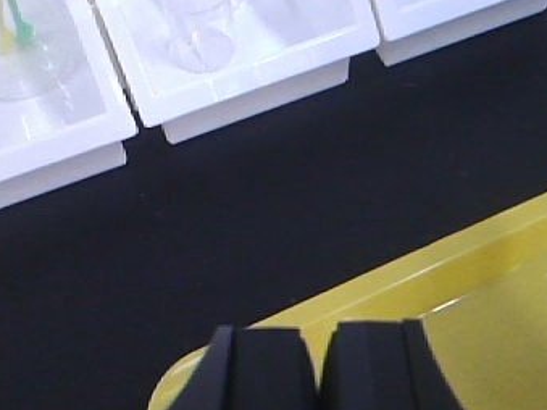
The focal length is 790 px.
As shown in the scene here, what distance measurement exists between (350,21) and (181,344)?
21.5cm

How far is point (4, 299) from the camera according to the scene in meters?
0.471

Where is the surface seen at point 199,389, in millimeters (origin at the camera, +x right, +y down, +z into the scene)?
(-9, 23, 98)

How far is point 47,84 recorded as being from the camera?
54.8 cm

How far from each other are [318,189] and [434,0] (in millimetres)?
137

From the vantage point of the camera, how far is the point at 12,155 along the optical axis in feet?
1.470

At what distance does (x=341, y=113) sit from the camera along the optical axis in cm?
52.5

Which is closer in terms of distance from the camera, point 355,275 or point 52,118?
point 355,275

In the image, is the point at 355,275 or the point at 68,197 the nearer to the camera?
the point at 355,275

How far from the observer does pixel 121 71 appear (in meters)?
0.460

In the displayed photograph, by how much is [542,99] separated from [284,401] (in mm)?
463

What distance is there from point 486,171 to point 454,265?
0.296ft

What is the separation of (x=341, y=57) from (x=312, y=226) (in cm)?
10.4

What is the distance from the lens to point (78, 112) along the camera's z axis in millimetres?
531

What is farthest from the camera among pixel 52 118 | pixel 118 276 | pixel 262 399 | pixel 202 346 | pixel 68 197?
pixel 52 118

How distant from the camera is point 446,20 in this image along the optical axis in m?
0.489

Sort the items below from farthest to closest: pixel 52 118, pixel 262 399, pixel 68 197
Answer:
pixel 52 118, pixel 68 197, pixel 262 399

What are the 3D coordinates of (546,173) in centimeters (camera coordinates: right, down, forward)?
(16.9, -1.9, 48.5)

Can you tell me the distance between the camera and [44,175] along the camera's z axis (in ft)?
1.604

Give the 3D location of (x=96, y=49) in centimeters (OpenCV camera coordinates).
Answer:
(-9.8, -8.6, 44.4)

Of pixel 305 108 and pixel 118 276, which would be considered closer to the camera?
pixel 118 276

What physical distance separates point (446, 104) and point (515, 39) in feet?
0.258

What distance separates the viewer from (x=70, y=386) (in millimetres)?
439
